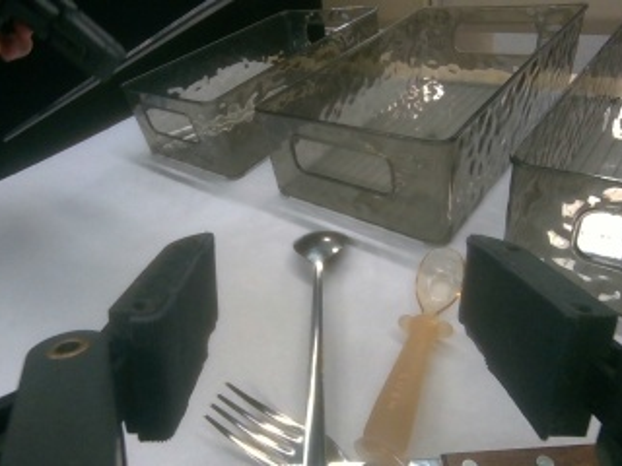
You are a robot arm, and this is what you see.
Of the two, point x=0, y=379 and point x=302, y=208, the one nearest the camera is point x=0, y=379.
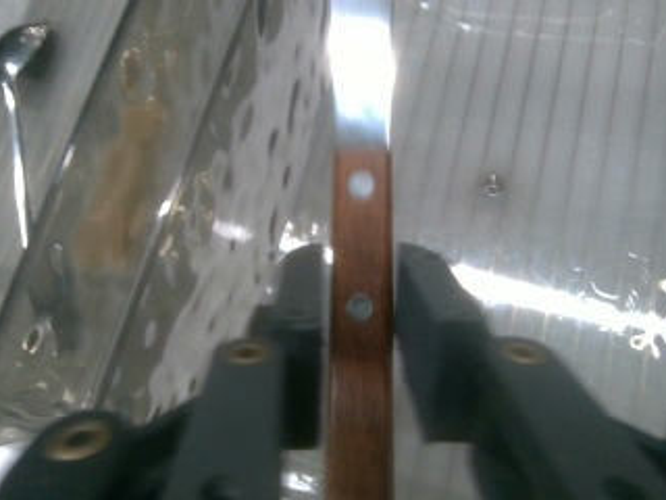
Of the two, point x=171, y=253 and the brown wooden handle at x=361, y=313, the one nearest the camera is the brown wooden handle at x=361, y=313.
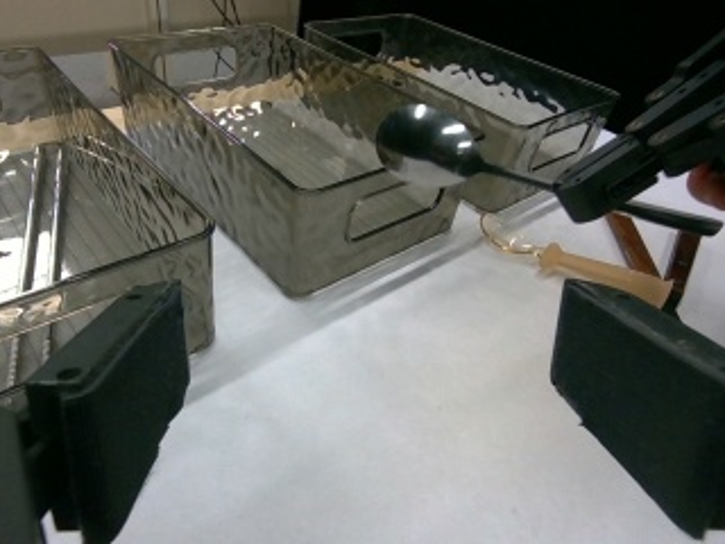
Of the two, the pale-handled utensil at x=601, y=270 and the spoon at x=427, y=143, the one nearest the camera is the spoon.
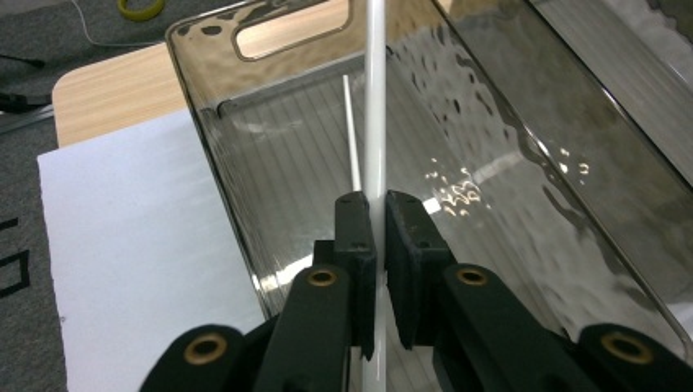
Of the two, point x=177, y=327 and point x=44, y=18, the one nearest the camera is point x=177, y=327.
